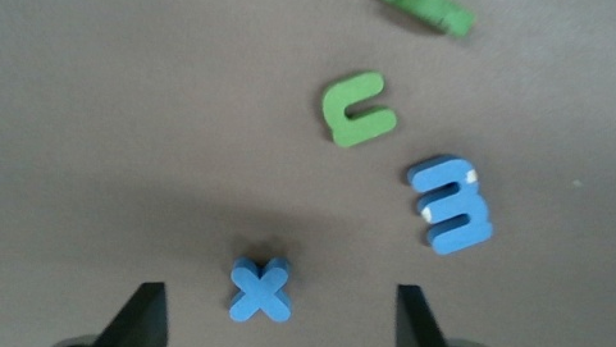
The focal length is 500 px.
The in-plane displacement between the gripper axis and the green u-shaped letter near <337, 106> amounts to 2.0 cm to the right and 7.0 cm up.
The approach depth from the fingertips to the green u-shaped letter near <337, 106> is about 1.9 cm.
